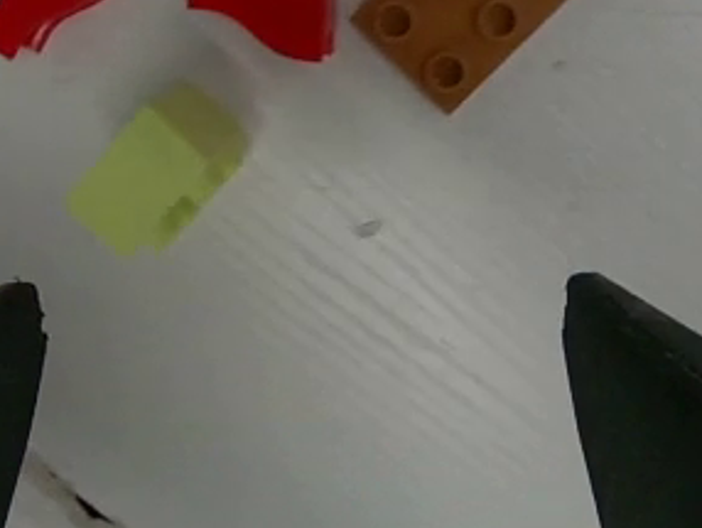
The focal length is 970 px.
Question: Using top-left origin pixel coordinates, which of the red lego @ [285, 8] or the lime-yellow lego @ [175, 153] has the minimum vertical coordinate?
Answer: The red lego.

Question: If the red lego @ [285, 8] started tipping sideways toward the lime-yellow lego @ [175, 153], which side of the red lego @ [285, 8], left or right as the camera sees it, would need a brace?
Answer: Left.

Question: If the wrist camera were rolled a full turn about its viewing axis before the shot, which side of the red lego @ [285, 8] would the lime-yellow lego @ [175, 153] appear on, right or left?
Answer: Left.

